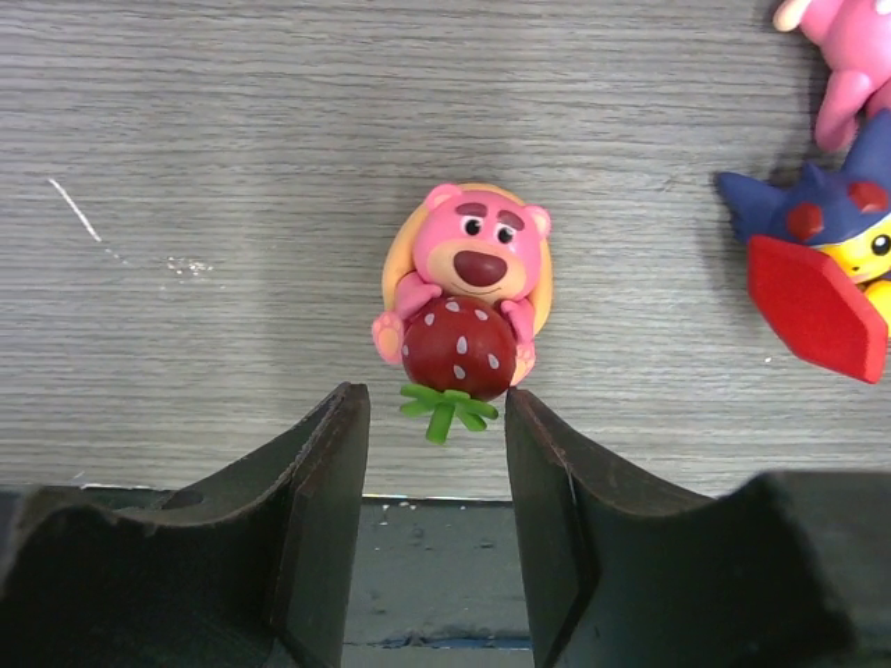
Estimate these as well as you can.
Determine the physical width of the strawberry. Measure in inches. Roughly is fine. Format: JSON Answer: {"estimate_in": 1}
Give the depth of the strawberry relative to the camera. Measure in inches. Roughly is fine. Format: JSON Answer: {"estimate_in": 5}
